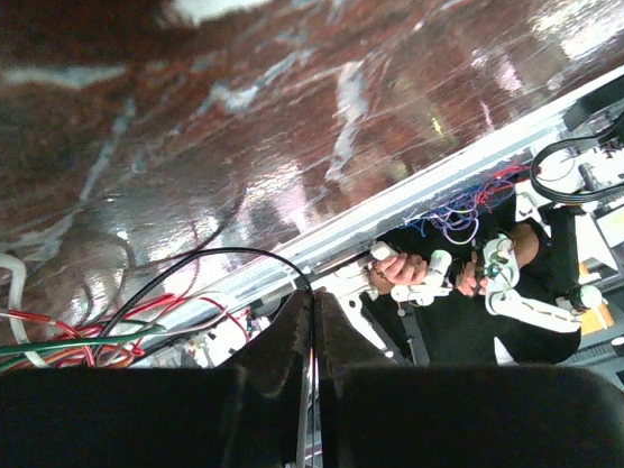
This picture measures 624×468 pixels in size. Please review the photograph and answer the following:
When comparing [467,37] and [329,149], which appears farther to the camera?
[329,149]

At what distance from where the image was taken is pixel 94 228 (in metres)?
0.074

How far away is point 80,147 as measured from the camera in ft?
0.155

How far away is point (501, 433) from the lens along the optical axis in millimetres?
30

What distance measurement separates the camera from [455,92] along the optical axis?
97 millimetres

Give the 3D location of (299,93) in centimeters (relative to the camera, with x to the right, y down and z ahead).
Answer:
(-0.2, -1.9, 6.0)

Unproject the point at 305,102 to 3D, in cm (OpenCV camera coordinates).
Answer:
(-0.1, -1.9, 6.4)

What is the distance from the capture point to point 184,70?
0.042m

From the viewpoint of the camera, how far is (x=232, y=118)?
0.058 m

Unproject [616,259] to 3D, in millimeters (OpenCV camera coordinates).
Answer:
(2076, 175, 2942)

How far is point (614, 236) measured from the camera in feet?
9.482

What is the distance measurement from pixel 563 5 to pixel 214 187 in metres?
0.068

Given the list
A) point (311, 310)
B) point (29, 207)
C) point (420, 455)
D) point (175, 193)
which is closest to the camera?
point (420, 455)

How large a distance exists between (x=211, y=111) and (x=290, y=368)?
1.83 inches

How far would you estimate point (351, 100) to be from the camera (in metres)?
0.072

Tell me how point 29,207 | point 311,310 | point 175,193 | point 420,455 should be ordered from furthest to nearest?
1. point 311,310
2. point 175,193
3. point 29,207
4. point 420,455

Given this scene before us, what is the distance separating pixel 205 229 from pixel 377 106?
0.058 meters

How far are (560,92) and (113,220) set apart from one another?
6.64 inches

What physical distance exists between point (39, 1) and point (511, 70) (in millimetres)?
99

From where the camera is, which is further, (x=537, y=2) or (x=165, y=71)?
(x=537, y=2)

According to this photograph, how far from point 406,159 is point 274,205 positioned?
2.27 inches

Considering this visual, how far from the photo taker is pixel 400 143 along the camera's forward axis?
0.405 feet

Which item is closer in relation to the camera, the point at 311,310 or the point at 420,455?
the point at 420,455
